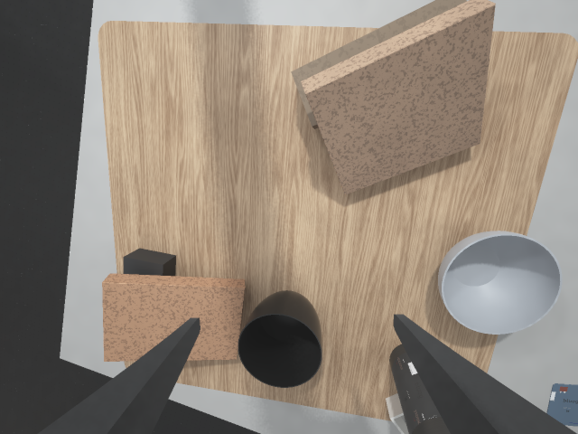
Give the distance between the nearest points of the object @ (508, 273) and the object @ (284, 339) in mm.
118

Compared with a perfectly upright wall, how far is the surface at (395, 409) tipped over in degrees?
0

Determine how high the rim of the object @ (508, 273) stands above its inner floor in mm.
44

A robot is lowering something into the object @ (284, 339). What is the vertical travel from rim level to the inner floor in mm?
58

